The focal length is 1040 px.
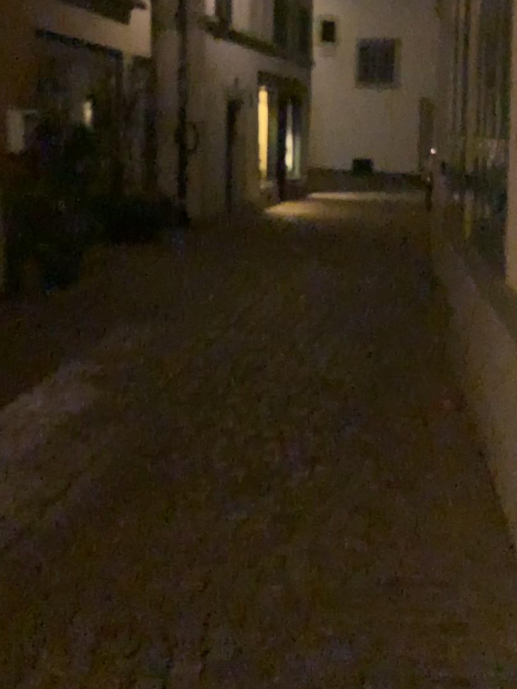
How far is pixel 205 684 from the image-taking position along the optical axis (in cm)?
290

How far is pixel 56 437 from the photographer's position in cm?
501

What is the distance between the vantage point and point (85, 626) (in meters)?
3.27

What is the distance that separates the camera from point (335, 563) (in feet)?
11.8

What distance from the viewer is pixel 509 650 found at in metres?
3.01

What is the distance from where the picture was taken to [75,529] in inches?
157

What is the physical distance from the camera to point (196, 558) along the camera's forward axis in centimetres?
370

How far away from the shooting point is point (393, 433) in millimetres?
5019
